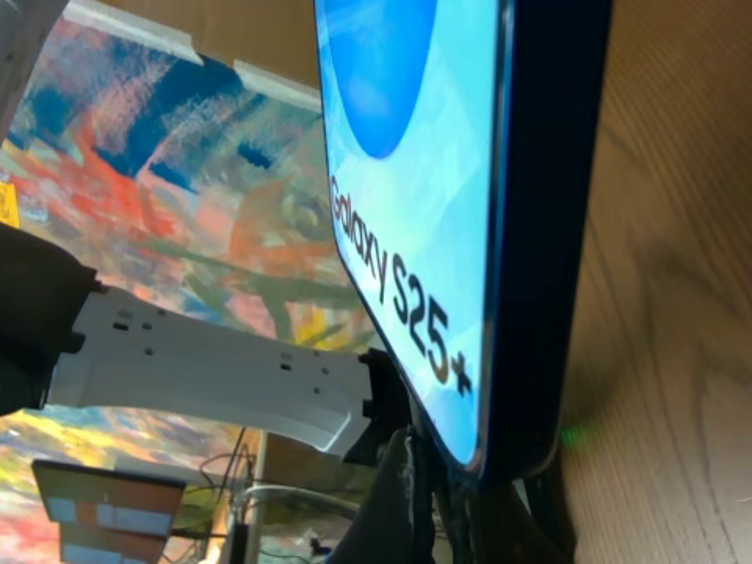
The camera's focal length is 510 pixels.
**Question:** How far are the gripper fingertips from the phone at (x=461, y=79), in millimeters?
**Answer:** 75 millimeters

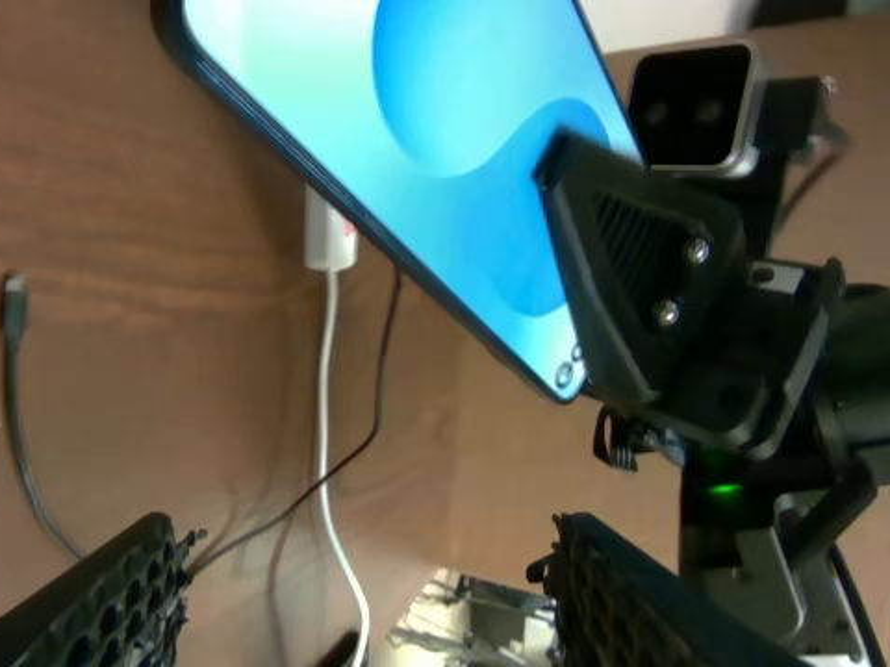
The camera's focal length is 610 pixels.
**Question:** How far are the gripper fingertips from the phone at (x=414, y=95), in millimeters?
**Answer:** 81 millimeters

